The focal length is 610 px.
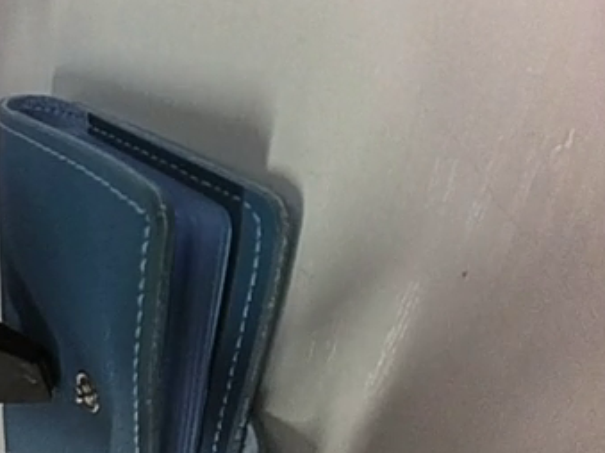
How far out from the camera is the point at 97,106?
4.93 inches

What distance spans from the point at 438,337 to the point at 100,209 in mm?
57

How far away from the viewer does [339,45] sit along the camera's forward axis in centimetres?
8.6

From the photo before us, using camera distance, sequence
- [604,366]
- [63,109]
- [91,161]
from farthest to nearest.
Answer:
[63,109] → [91,161] → [604,366]

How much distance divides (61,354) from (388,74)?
8.6cm

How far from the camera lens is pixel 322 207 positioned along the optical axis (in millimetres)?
93

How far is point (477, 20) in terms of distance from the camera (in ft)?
0.238

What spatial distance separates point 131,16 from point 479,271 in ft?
0.268

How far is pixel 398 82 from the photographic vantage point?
0.266 feet

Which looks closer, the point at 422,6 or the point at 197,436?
the point at 422,6

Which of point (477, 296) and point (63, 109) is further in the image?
point (63, 109)

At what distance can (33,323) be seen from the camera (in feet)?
0.417

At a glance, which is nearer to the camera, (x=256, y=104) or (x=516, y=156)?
(x=516, y=156)

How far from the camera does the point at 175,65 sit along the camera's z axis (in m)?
0.107

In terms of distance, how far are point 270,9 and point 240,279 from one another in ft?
0.139

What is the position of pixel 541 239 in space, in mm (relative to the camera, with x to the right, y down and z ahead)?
(30, 2, 73)

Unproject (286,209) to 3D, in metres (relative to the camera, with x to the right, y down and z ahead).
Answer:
(-0.002, -0.003, 0.095)

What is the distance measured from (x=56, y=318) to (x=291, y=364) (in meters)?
0.051

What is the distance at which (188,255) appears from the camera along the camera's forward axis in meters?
0.093

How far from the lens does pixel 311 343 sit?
0.323 ft

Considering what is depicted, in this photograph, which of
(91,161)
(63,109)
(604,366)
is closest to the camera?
(604,366)

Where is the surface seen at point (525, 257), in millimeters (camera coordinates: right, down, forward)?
(28, 4, 74)

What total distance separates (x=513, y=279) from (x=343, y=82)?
0.036m
